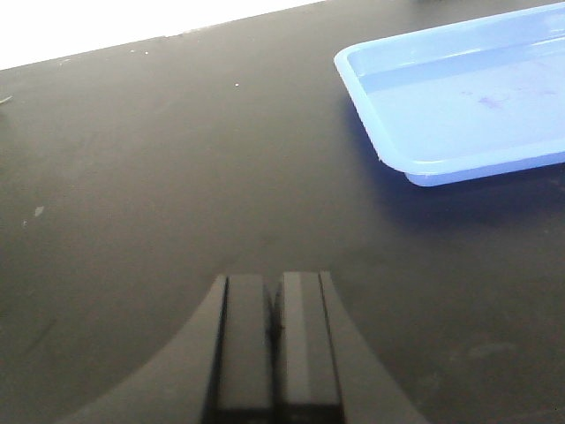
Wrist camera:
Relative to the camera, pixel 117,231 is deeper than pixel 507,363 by 14.0 cm.
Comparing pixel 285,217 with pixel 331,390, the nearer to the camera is pixel 331,390.
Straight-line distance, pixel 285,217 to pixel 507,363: 16.8 cm.
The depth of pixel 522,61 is 44.4 cm.
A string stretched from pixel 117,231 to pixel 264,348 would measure 29.4 cm.
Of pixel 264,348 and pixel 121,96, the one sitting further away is pixel 121,96.
